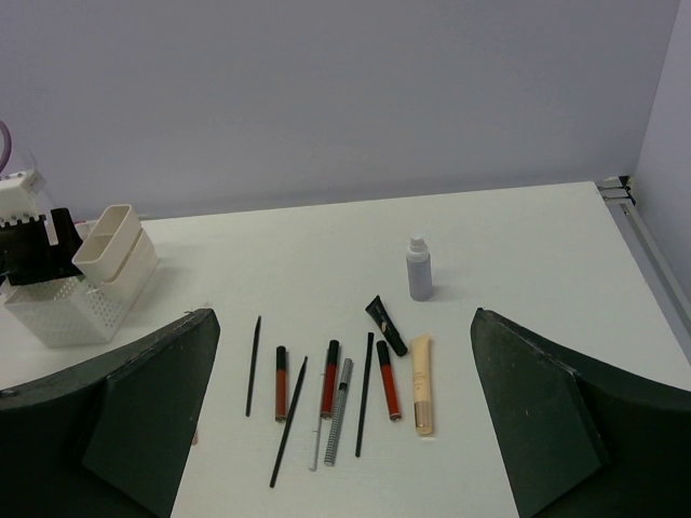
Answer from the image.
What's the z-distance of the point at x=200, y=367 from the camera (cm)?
The camera is 13.2 cm from the point at x=200, y=367.
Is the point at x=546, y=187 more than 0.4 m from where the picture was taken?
yes
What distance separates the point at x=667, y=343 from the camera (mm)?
Estimated at 456 mm.
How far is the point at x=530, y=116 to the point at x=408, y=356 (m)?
Just about 0.440 m.
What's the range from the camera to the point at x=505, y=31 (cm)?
The point at x=505, y=31 sits about 59.7 cm away.
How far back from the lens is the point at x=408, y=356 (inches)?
About 20.3 in.
